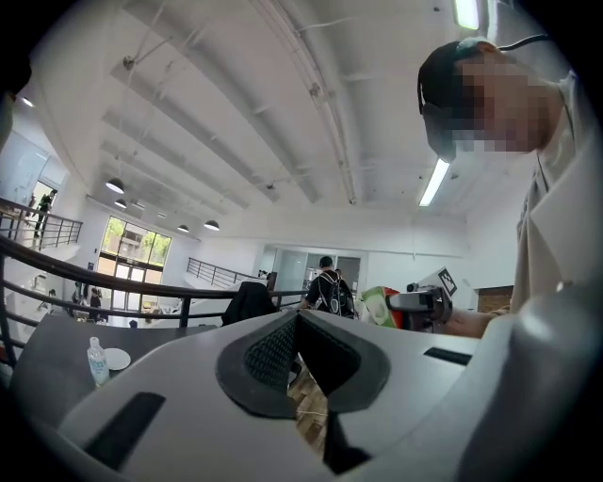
<question>In terms of distance from the camera, does pixel 387,264 exceed pixel 186,131? Answer yes or no.</question>
<answer>Yes.</answer>
<question>Checking: how far is pixel 272,310 from my camera right now?</question>
<answer>4.4 feet.</answer>
<question>Camera distance of pixel 324,184?</question>
<answer>10.6 feet.</answer>
